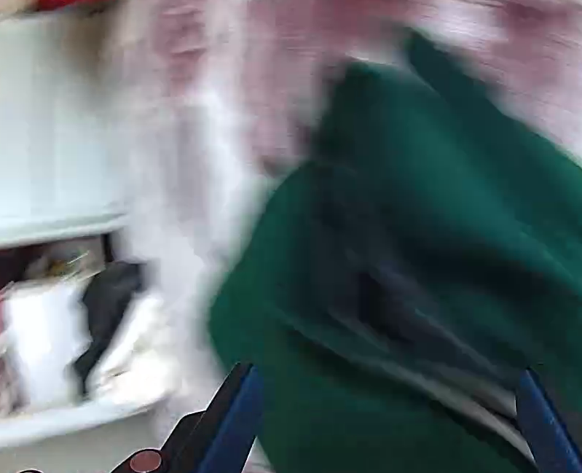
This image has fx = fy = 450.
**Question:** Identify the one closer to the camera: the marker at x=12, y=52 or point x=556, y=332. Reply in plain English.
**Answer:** I don't see any marker in this image.

